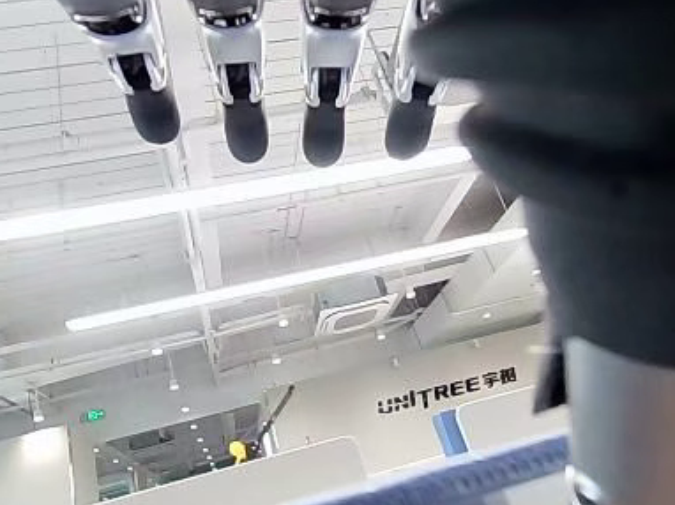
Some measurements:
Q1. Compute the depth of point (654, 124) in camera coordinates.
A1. around 1.6in

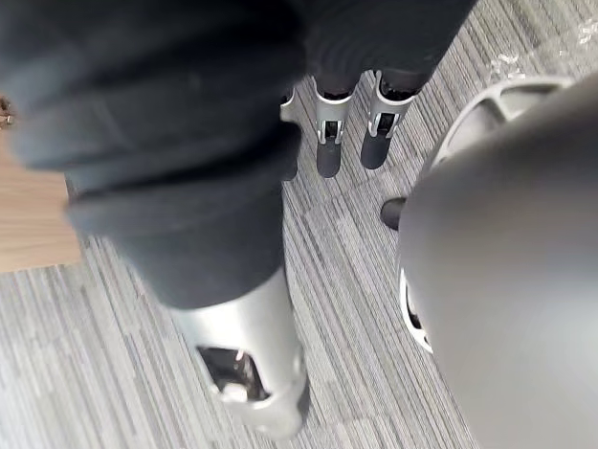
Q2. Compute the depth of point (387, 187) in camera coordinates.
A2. around 22.2in

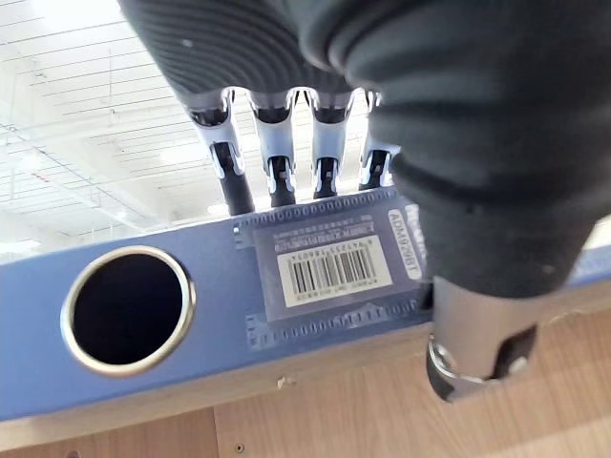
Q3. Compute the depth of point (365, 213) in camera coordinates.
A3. around 4.4in

